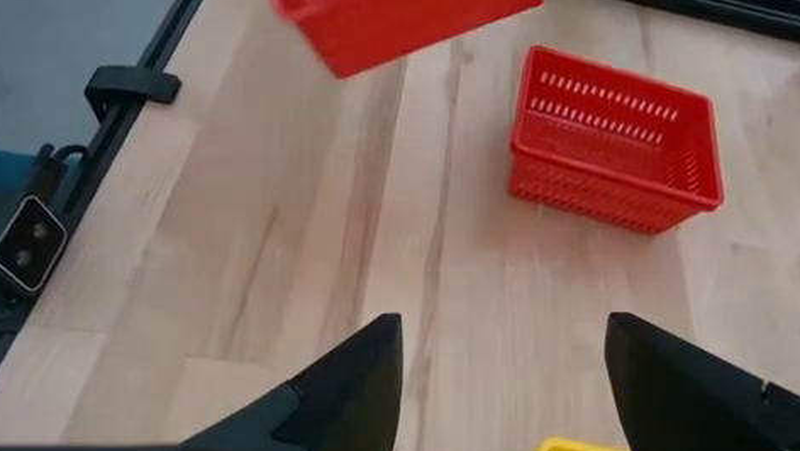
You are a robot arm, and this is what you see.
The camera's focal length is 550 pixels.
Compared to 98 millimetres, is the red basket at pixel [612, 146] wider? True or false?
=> true
